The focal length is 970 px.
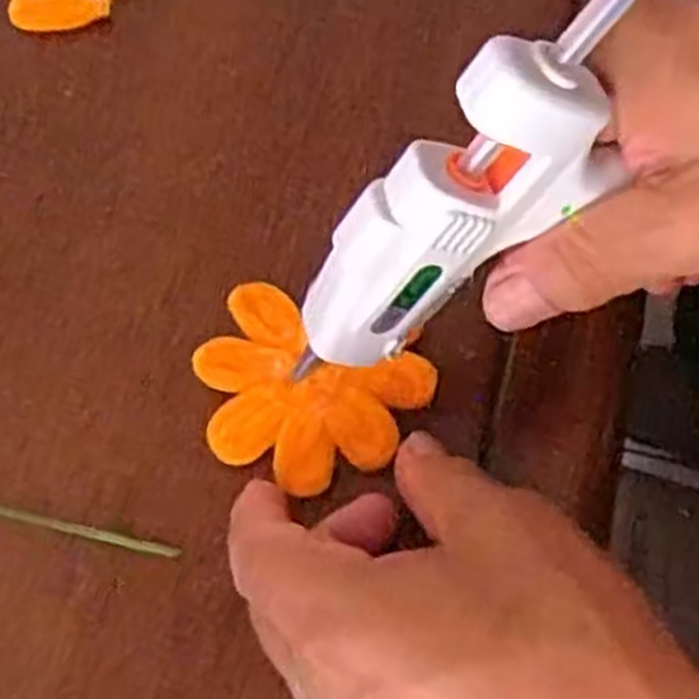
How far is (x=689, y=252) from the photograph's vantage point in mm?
250

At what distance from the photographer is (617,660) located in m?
0.217

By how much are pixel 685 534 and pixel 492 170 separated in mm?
568

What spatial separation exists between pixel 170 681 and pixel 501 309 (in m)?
0.157

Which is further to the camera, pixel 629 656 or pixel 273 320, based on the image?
pixel 273 320

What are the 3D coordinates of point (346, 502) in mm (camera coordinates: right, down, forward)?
(-1, 50, 319)

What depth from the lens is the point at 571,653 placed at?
218 mm

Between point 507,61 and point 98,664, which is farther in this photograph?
point 98,664

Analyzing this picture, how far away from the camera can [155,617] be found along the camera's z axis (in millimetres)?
318

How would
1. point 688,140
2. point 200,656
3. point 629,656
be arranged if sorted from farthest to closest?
point 200,656, point 688,140, point 629,656

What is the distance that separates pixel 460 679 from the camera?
0.730 feet

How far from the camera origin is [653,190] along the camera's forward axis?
25.1 centimetres

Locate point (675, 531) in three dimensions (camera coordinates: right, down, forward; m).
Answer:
(0.251, 0.140, 0.746)

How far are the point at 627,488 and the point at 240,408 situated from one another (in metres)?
0.502

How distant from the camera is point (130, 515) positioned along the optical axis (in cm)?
32.9

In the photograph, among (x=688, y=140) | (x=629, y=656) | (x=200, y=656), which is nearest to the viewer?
(x=629, y=656)

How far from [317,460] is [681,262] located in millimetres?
134

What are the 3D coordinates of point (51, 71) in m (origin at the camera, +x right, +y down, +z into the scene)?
(-0.122, -0.114, 0.398)

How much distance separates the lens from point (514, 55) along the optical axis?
227mm

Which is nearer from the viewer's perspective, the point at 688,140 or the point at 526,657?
the point at 526,657

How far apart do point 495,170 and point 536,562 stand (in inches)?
4.00

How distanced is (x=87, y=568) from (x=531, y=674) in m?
0.165

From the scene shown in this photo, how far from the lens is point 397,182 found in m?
0.252
